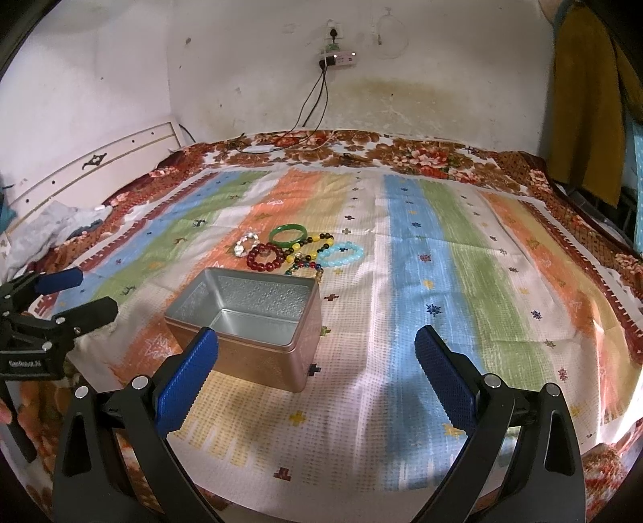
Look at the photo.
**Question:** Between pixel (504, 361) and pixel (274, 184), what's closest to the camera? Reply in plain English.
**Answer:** When pixel (504, 361) and pixel (274, 184) are compared by distance to the camera, the closer is pixel (504, 361).

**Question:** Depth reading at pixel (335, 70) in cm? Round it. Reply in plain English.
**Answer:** The camera sees pixel (335, 70) at a depth of 88 centimetres.

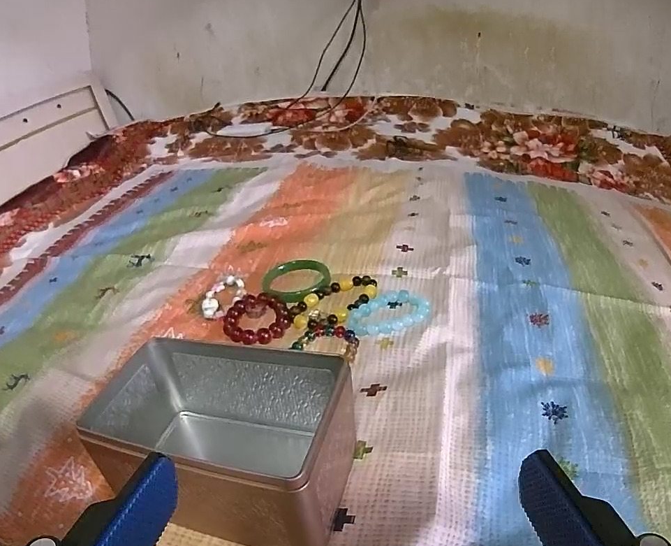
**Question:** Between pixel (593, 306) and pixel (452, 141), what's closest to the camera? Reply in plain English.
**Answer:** When pixel (593, 306) and pixel (452, 141) are compared by distance to the camera, the closer is pixel (593, 306).

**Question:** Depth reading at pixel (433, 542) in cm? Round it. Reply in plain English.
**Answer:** The camera sees pixel (433, 542) at a depth of 19 centimetres.

